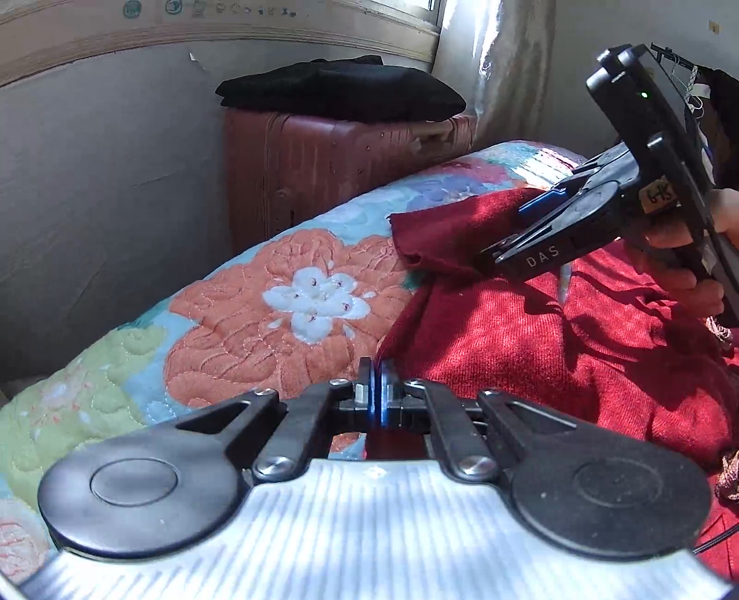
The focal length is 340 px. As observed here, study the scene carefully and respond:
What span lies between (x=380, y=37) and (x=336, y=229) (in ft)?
2.322

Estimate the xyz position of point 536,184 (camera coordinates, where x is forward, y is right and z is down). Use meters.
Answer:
(0.464, 0.244, -0.153)

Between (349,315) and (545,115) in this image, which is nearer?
(349,315)

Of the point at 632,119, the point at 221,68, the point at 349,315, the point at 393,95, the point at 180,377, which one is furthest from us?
the point at 221,68

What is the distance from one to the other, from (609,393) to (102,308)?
0.639m

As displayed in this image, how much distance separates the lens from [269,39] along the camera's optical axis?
478mm

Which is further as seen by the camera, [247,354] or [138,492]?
[247,354]

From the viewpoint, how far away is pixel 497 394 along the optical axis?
0.299ft

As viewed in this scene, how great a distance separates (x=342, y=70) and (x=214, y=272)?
12.81 inches

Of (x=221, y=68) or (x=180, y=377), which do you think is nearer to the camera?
(x=180, y=377)

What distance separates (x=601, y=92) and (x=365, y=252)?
0.626ft

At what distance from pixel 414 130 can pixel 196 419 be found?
1.483 feet

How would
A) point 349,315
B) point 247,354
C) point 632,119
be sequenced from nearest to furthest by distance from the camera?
point 632,119 < point 247,354 < point 349,315

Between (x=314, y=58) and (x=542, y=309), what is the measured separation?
2.116 feet

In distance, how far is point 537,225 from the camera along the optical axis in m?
0.198

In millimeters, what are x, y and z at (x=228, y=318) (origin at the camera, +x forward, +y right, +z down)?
(190, -85, 19)

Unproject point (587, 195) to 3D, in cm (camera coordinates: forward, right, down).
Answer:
(17.1, 12.6, -5.4)

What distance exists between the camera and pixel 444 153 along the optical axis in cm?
53.5

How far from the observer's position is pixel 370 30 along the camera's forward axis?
0.656m

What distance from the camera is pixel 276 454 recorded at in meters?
0.063

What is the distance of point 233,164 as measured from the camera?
0.479 m

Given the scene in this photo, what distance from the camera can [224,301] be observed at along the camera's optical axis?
20.1 centimetres

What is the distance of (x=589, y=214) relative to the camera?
149mm
